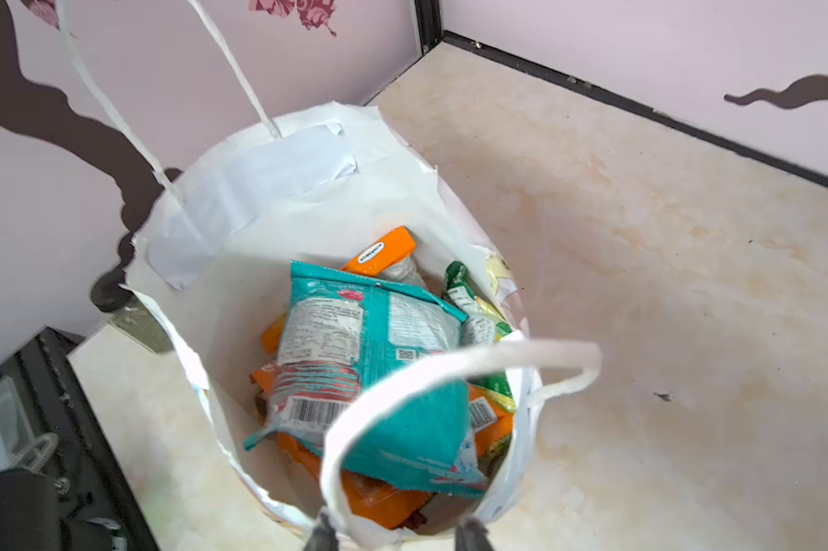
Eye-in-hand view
Input: As pictured, are the gripper fingers to the left or the right of the upright paper bag located at <261, 196>?
(A) left (B) right
Output: (B)
Input: to line up with the teal packet located at <368, 358>, should the gripper go left or right?
(A) right (B) left
Output: (B)
Input: with the upright paper bag located at <261, 196> as reference, is the teal packet located at <368, 358> up or down in the image
(A) up (B) down
Output: (B)
